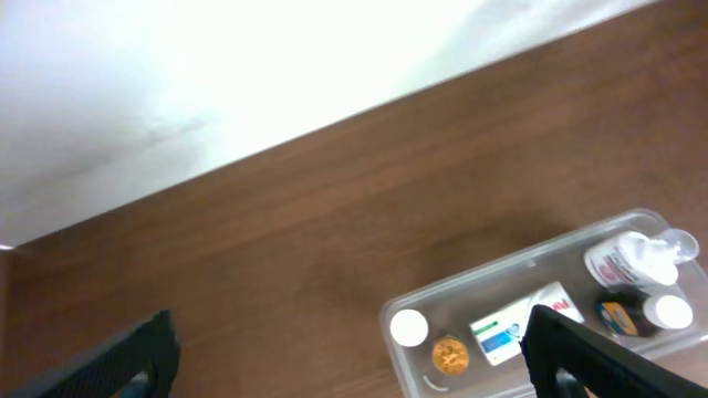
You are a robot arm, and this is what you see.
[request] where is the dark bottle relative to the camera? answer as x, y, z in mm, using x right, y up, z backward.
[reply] 292, -118, -369
